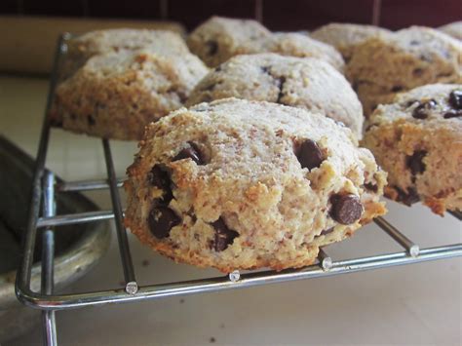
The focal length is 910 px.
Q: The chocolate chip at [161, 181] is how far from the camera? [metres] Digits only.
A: 0.232
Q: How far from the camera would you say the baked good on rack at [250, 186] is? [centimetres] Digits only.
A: 22.2
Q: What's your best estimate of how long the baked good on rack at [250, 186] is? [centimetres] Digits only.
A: 6.6
